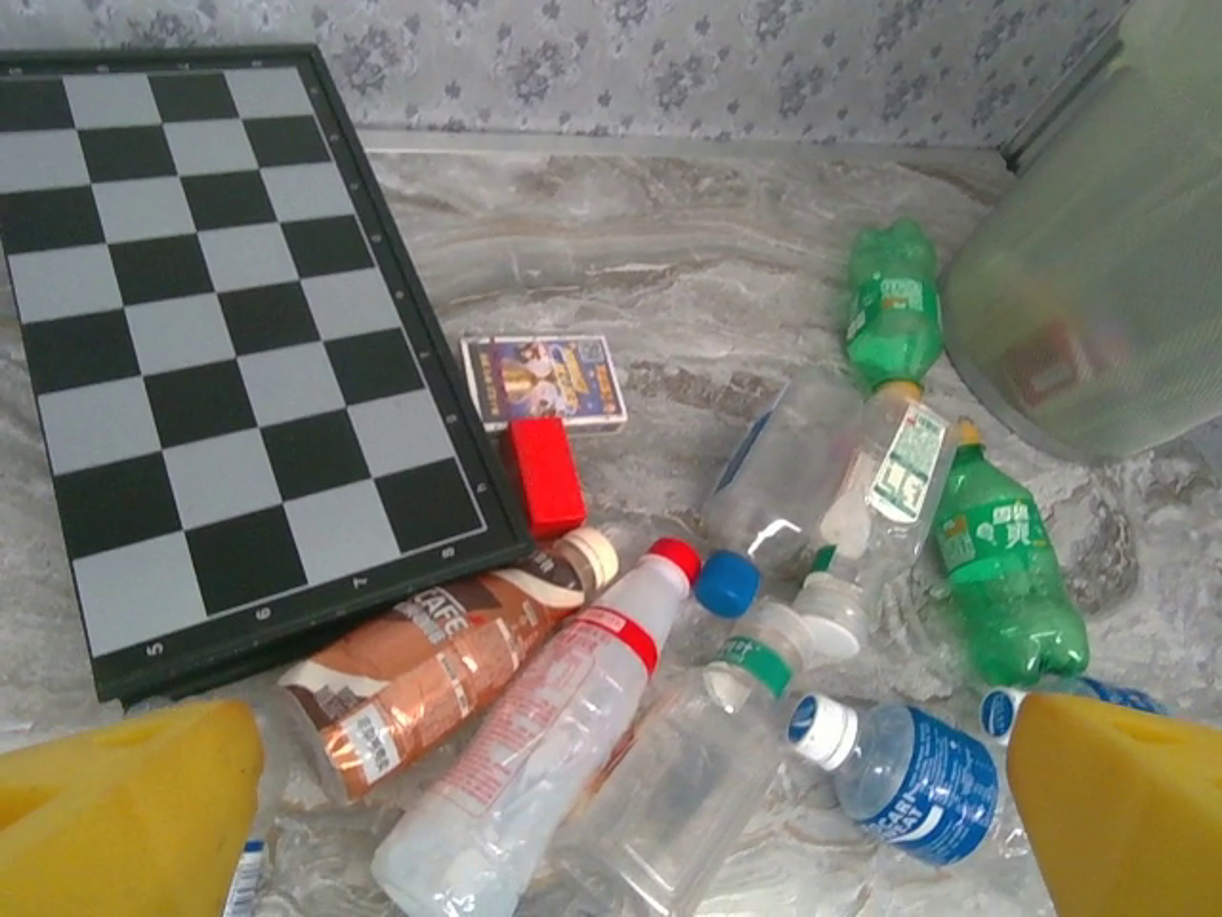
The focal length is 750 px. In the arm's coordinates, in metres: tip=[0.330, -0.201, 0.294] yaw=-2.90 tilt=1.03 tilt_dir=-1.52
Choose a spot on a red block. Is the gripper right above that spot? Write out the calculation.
Red block: at (545, 472)
Spot straight below the gripper: (444, 856)
Gap right in the picture ≈ 0.031 m
Gap up in the picture ≈ 0.179 m
Picture right, in the arm's axes = (cos(yaw), sin(yaw)) = (cos(-2.90), sin(-2.90)) = (-0.971, -0.239)
Picture up, in the arm's axes = (-sin(yaw), cos(yaw)) = (0.239, -0.971)
Move = gap right × picture right + gap up × picture up = 0.031 × (-0.971, -0.239) + 0.179 × (0.239, -0.971) = (0.013, -0.181) m
New position = tip + move = (0.330, -0.201) + (0.013, -0.181) = (0.343, -0.382) m
Distance to move = √(0.013² + (-0.181)²) = 0.181 m
Lined up (within 0.02 m)? 0.181 ≥ 0.02, so no
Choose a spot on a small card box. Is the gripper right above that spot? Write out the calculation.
Small card box: at (545, 375)
Spot straight below the gripper: (444, 856)
Gap right in the picture ≈ 0.028 m
Gap up in the picture ≈ 0.247 m
Picture right, in the arm's axes = (cos(yaw), sin(yaw)) = (cos(-2.90), sin(-2.90)) = (-0.971, -0.239)
Picture up, in the arm's axes = (-sin(yaw), cos(yaw)) = (0.239, -0.971)
Move = gap right × picture right + gap up × picture up = 0.028 × (-0.971, -0.239) + 0.247 × (0.239, -0.971) = (0.032, -0.247) m
New position = tip + move = (0.330, -0.201) + (0.032, -0.247) = (0.362, -0.448) m
Distance to move = √(0.032² + (-0.247)²) = 0.249 m
Lined up (within 0.02 m)? 0.249 ≥ 0.02, so no
